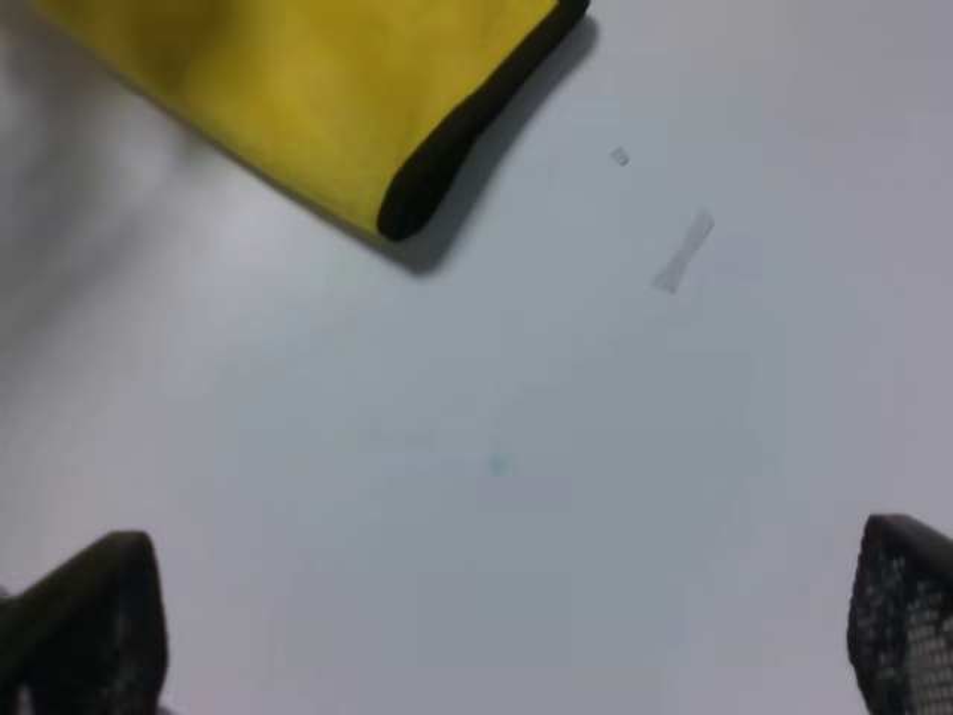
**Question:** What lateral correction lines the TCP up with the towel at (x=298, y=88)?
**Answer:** 7.1 centimetres left

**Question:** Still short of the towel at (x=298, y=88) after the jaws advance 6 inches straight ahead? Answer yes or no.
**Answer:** yes

